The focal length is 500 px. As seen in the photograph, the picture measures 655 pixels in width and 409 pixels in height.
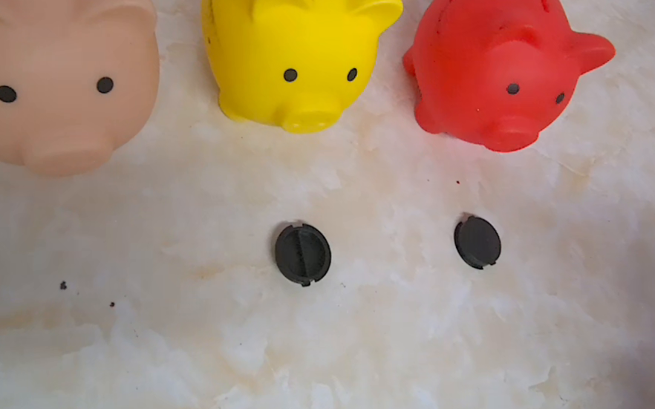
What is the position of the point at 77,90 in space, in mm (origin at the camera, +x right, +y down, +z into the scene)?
(-104, -45, 201)

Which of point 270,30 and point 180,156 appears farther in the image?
point 180,156

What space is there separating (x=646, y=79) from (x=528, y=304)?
1.044 ft

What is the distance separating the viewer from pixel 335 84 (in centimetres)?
27.1

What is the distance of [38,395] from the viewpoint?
225mm

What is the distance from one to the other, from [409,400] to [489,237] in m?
0.130

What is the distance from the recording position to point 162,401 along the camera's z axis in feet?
0.802

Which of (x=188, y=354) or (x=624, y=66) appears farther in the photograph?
(x=624, y=66)

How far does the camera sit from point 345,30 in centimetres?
25.9

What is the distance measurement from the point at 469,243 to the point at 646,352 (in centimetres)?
16.1

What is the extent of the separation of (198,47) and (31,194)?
0.465 feet

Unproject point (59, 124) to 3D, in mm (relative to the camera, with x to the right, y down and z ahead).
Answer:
(-114, -32, 203)

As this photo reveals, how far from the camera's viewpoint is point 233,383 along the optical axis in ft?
0.856

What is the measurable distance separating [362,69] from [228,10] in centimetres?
7.9

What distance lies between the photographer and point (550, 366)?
346 millimetres

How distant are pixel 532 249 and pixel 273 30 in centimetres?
25.0

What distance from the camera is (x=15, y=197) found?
252 mm

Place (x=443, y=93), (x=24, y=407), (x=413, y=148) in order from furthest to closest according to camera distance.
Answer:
1. (x=413, y=148)
2. (x=443, y=93)
3. (x=24, y=407)

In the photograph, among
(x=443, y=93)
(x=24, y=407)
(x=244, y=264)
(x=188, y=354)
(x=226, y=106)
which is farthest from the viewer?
(x=443, y=93)

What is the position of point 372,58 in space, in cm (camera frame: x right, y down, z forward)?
(2.5, -7.8, 28.6)

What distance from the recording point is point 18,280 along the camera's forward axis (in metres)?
0.239

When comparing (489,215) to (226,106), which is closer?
(226,106)

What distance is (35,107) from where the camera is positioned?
19.6 centimetres
